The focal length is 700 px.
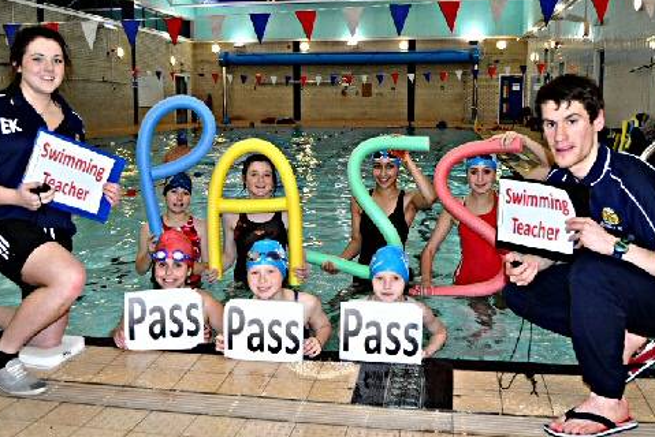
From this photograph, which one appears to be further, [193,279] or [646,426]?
[193,279]

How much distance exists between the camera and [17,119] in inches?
121

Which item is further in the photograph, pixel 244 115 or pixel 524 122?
pixel 244 115

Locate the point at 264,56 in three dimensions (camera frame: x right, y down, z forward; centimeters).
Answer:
(-289, -744, 3192)

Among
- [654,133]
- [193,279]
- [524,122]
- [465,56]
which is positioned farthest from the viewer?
[465,56]

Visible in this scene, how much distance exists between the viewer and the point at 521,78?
31.4m

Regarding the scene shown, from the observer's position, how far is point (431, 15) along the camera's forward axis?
31.3 m

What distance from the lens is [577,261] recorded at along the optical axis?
8.65ft

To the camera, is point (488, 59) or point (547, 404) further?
point (488, 59)

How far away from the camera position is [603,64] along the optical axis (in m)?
16.9

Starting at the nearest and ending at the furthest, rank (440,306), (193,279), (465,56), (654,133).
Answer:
(193,279) < (440,306) < (654,133) < (465,56)

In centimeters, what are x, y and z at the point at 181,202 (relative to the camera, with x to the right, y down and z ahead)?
(-97, -10, 460)

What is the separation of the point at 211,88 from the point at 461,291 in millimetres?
31185

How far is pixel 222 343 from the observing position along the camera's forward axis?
11.5 ft

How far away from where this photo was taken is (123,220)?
866 centimetres

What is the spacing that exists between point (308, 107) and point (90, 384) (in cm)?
3137

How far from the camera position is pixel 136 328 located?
3547mm

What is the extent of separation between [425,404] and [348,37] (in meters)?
30.3

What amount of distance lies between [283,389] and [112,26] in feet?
81.4

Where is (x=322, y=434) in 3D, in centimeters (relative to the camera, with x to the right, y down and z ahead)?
(-2, 81, 264)

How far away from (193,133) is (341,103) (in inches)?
401

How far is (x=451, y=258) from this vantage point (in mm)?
7056

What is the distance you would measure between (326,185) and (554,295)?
8942 millimetres
